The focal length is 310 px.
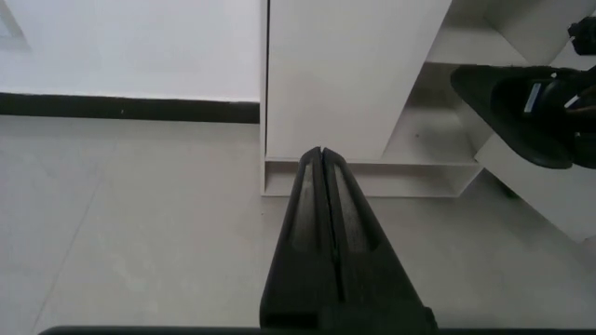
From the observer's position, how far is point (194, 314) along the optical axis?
463mm

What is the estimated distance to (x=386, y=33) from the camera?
36.2 cm

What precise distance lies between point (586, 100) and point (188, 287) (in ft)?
1.78

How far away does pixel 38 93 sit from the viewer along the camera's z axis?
61.7 centimetres

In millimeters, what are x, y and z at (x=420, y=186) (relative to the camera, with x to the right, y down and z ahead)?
(266, 35, 652)

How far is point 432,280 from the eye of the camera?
54.1 centimetres

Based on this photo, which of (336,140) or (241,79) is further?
(241,79)

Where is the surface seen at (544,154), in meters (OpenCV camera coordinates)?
(0.234, -0.014, 0.284)

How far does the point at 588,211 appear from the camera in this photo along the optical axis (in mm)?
433

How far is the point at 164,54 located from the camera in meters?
0.58

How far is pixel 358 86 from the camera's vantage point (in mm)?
416

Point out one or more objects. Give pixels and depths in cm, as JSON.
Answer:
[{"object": "closed door", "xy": [345, 65], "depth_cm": 39.1}, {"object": "slippers", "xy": [522, 98], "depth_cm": 31.8}]

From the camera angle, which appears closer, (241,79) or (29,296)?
(29,296)

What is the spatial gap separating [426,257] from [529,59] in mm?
368

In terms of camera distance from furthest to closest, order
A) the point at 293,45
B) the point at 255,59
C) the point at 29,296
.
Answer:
the point at 255,59, the point at 29,296, the point at 293,45

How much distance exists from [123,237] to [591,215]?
0.73m

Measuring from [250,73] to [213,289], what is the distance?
416 mm

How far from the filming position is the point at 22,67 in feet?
1.90
